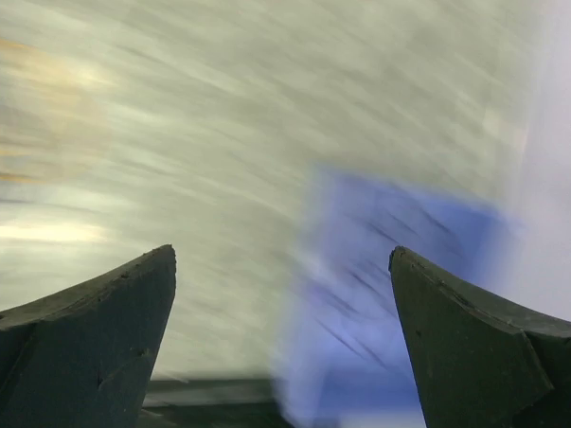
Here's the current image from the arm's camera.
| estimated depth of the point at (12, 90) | 29.0 cm |
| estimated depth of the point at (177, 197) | 33.4 cm |
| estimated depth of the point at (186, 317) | 36.0 cm |
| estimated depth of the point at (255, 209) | 35.2 cm |
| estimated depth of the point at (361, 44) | 34.2 cm |
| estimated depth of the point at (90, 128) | 30.7 cm |
